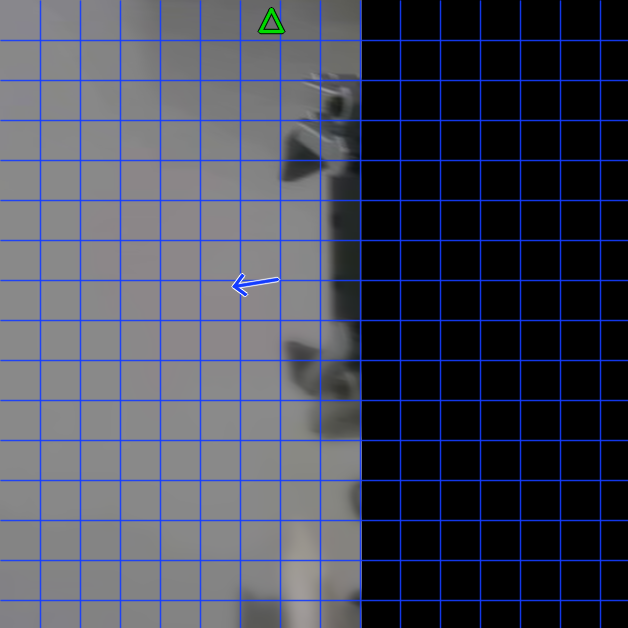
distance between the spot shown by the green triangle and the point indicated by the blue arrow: 15.1 inches
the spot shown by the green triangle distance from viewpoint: 22.6 inches
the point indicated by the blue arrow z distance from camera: 22.0 inches
